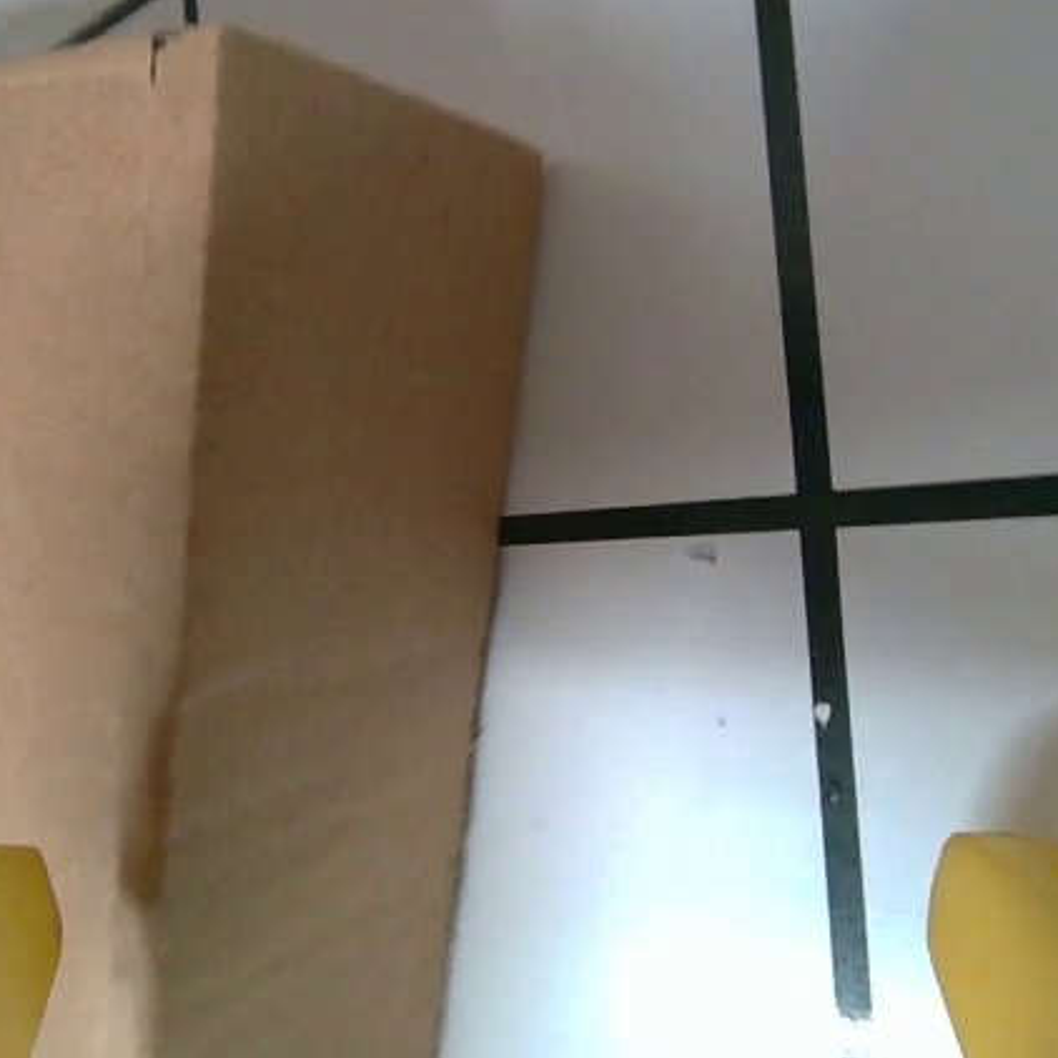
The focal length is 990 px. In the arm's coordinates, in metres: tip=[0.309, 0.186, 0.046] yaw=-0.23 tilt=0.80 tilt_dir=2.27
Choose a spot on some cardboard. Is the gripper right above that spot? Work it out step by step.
Cardboard: pixel (94, 367)
Spot straight below the gripper: (673, 803)
Offset right in the picture ~ -0.035 m
Offset up in the picture ~ 0.051 m
Picture right, in the arm's axes = (cos(yaw), sin(yaw)) = (cos(-0.23), sin(-0.23)) = (0.974, -0.228)
Picture up, in the arm's axes = (-sin(yaw), cos(yaw)) = (0.228, 0.974)
Move = offset right * picture right + offset up * picture up = -0.035 * (0.974, -0.228) + 0.051 * (0.228, 0.974) = (-0.022, 0.058) m
Target = tip + move = (0.309, 0.186) + (-0.022, 0.058) = (0.287, 0.244) m
Distance to move = sqrt((-0.022)**2 + 0.058**2) = 0.062 m
Lined up (within 0.02 m)? 0.062 >= 0.02, so no
